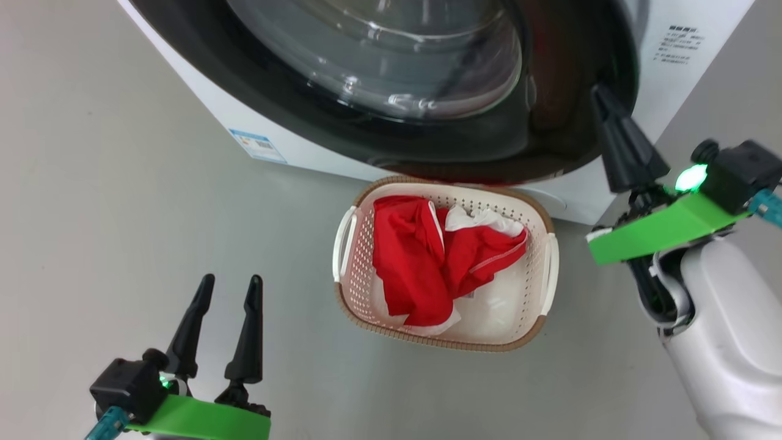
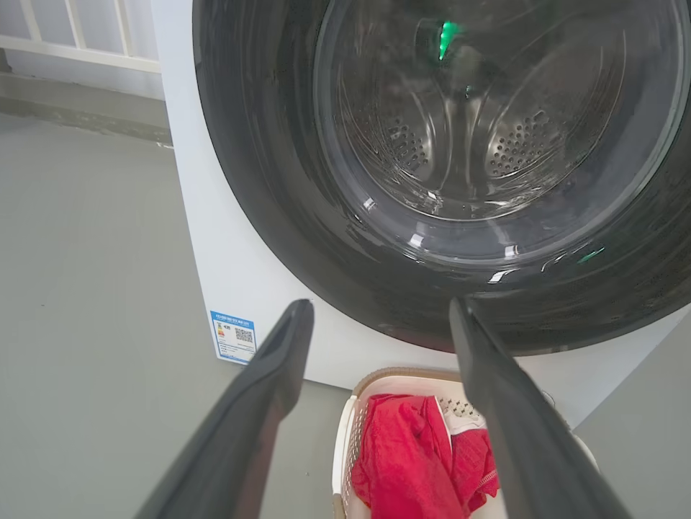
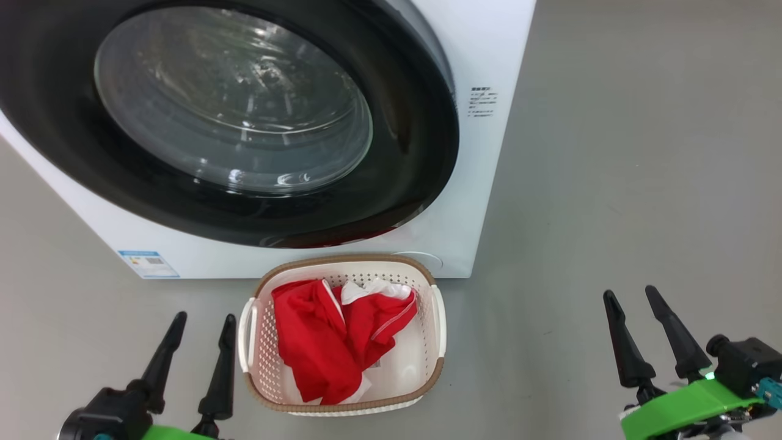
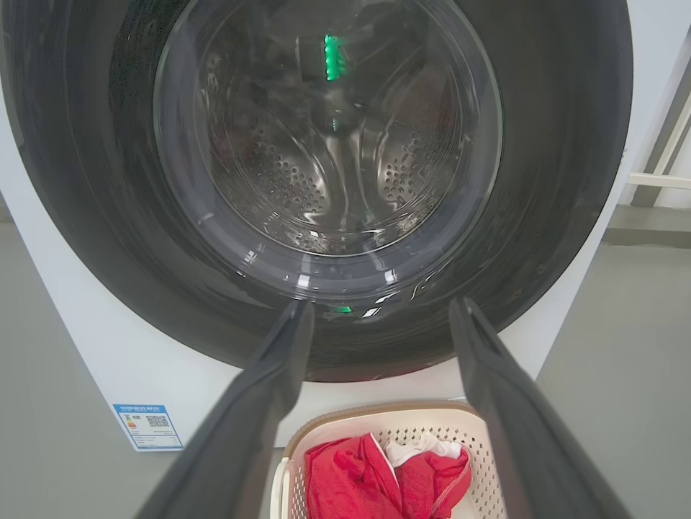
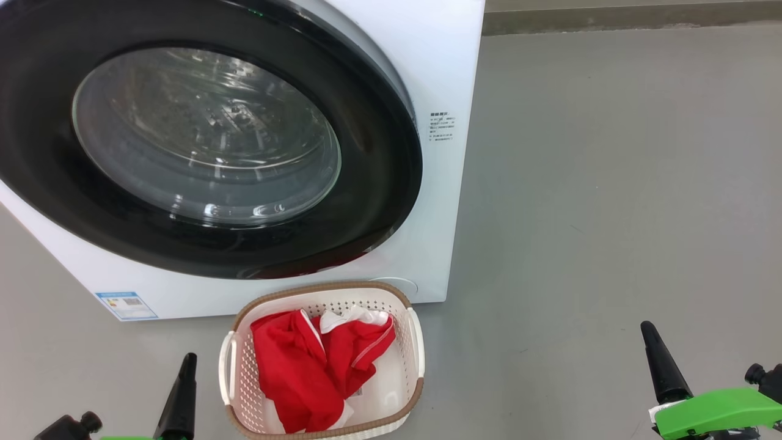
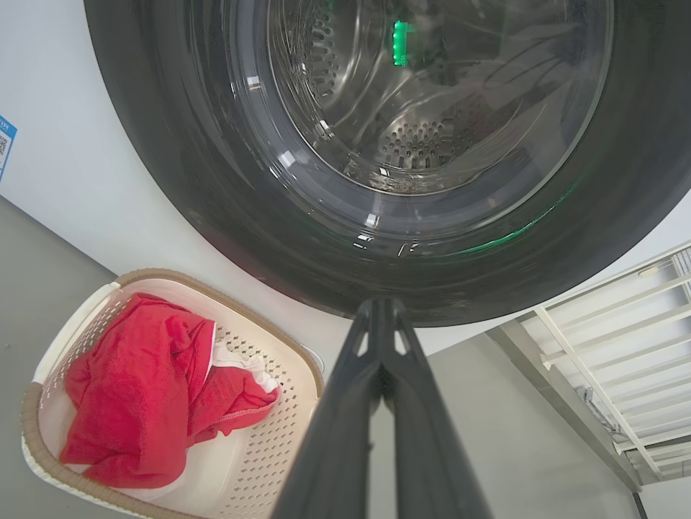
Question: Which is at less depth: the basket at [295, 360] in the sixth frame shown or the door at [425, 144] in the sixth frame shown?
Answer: door

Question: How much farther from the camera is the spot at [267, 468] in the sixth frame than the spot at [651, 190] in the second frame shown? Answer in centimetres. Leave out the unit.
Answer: 18.2

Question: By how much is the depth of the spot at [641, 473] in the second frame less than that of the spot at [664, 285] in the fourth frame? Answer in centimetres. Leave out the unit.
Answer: 48.1

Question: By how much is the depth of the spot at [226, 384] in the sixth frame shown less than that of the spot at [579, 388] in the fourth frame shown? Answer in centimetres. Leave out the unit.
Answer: 23.7

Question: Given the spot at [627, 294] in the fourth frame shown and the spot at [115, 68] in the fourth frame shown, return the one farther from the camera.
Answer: spot at [627, 294] in the fourth frame shown

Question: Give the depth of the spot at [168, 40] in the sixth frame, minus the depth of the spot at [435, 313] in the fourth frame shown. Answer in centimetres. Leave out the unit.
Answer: -9.5

